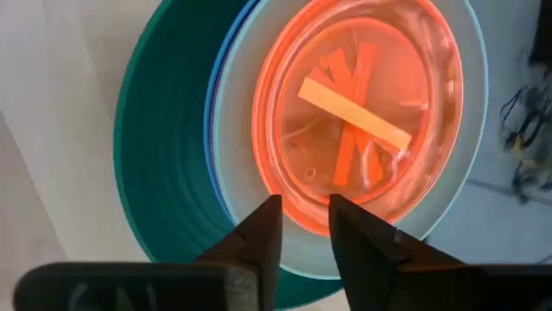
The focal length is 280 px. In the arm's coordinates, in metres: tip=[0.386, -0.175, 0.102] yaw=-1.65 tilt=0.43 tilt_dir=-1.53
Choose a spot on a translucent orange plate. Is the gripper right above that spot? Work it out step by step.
Translucent orange plate: pixel (353, 112)
Where the gripper would land: (255, 163)
Gap right in the picture ≈ 0.069 m
Gap up in the picture ≈ 0.024 m
Picture right, in the arm's axes = (cos(yaw), sin(yaw)) = (cos(-1.65), sin(-1.65)) = (-0.079, -0.997)
Picture up, in the arm's axes = (-sin(yaw), cos(yaw)) = (0.997, -0.079)
Move = gap right × picture right + gap up × picture up = 0.069 × (-0.079, -0.997) + 0.024 × (0.997, -0.079) = (0.018, -0.071) m
New position = tip + move = (0.386, -0.175) + (0.018, -0.071) = (0.404, -0.246) m
Length of the move = √(0.018² + (-0.071)²) = 0.073 m
Lined up (within 0.02 m)? 0.073 ≥ 0.02, so no
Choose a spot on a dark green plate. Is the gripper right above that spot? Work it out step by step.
Dark green plate: pixel (165, 148)
Where the gripper would land: (255, 163)
Gap right in the picture ≈ -0.046 m
Gap up in the picture ≈ 0.007 m
Picture right, in the arm's axes = (cos(yaw), sin(yaw)) = (cos(-1.65), sin(-1.65)) = (-0.079, -0.997)
Picture up, in the arm's axes = (-sin(yaw), cos(yaw)) = (0.997, -0.079)
Move = gap right × picture right + gap up × picture up = -0.046 × (-0.079, -0.997) + 0.007 × (0.997, -0.079) = (0.011, 0.045) m
New position = tip + move = (0.386, -0.175) + (0.011, 0.045) = (0.397, -0.130) m
Length of the move = √(0.011² + 0.045²) = 0.046 m
Lined up (within 0.02 m)? 0.046 ≥ 0.02, so no
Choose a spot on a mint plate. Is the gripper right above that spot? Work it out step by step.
Mint plate: pixel (469, 112)
Where the gripper would land: (255, 163)
Gap right in the picture ≈ 0.156 m
Gap up in the picture ≈ 0.021 m
Picture right, in the arm's axes = (cos(yaw), sin(yaw)) = (cos(-1.65), sin(-1.65)) = (-0.079, -0.997)
Picture up, in the arm's axes = (-sin(yaw), cos(yaw)) = (0.997, -0.079)
Move = gap right × picture right + gap up × picture up = 0.156 × (-0.079, -0.997) + 0.021 × (0.997, -0.079) = (0.009, -0.157) m
New position = tip + move = (0.386, -0.175) + (0.009, -0.157) = (0.395, -0.332) m
Length of the move = √(0.009² + (-0.157)²) = 0.157 m
Lined up (within 0.02 m)? 0.157 ≥ 0.02, so no
